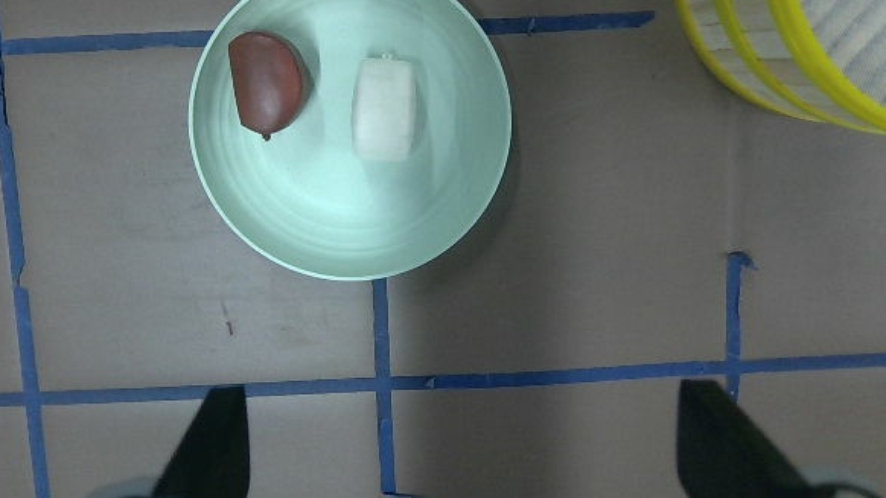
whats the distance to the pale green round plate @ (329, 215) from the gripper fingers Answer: 0.312 meters
